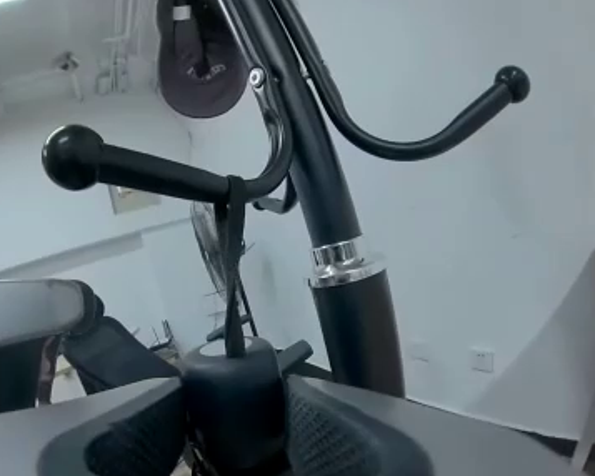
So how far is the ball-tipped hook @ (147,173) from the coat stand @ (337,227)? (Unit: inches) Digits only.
4.3
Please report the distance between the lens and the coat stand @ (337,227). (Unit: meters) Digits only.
0.153
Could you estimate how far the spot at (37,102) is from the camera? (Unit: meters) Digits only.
1.575
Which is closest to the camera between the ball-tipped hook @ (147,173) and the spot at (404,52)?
ball-tipped hook @ (147,173)
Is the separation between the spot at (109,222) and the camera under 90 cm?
no
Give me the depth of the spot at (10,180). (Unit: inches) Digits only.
54.5
